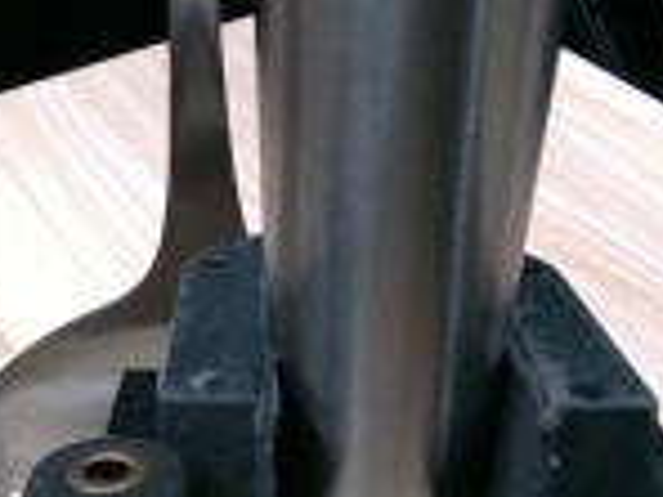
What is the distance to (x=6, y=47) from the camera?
1060 mm

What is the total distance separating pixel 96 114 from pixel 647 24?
109.1 centimetres

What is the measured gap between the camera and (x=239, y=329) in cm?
8.2

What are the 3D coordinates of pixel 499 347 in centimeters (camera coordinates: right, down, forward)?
(1.3, 0.8, 7.6)

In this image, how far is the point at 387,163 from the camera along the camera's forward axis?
6.1 cm

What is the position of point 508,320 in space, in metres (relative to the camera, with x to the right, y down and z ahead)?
(0.013, 0.006, 0.076)

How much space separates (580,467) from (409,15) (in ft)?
0.120

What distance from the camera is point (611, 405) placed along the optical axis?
71 millimetres

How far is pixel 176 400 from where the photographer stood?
0.071 meters

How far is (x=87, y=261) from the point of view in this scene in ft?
1.210

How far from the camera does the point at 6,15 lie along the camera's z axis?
3.413 ft

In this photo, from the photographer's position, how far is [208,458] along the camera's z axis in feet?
0.237

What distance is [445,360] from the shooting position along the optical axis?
72 mm

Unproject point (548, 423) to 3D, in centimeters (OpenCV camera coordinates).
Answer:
(1.6, 1.3, 7.2)
